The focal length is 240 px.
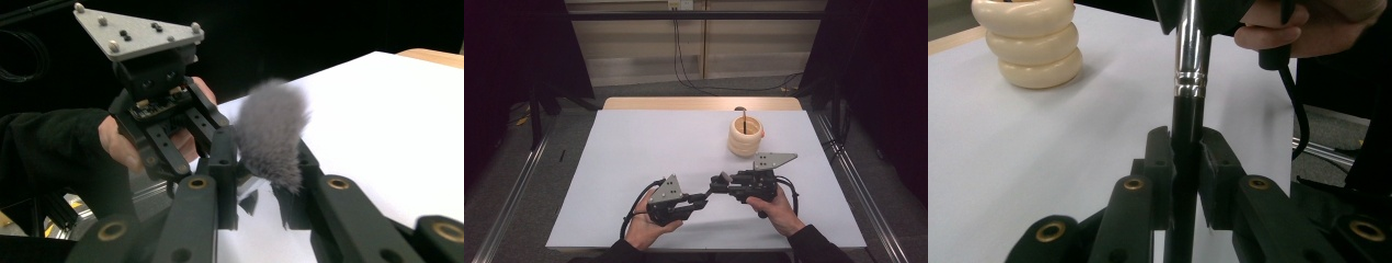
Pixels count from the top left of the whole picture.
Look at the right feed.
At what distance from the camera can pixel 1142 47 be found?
0.408 metres

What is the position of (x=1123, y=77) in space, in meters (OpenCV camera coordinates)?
(-0.052, -0.077, 0.335)

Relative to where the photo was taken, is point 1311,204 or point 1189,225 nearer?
point 1189,225

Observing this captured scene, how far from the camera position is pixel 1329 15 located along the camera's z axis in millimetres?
185

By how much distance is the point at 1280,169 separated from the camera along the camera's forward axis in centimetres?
23.0

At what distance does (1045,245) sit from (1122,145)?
18.8cm

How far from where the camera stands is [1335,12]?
18.4cm

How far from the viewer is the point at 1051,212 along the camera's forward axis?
0.184m

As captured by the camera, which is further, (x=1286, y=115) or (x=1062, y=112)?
(x=1286, y=115)

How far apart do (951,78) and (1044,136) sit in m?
0.181

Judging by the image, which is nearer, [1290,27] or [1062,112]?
[1290,27]

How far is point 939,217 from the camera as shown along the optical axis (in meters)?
0.176

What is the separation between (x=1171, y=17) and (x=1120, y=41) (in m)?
0.366

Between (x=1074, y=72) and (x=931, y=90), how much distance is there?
0.168 meters

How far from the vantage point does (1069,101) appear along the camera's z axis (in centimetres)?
28.7

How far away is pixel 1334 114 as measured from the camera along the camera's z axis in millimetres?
1350

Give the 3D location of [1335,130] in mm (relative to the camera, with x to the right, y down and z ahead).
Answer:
(959, -10, 1287)
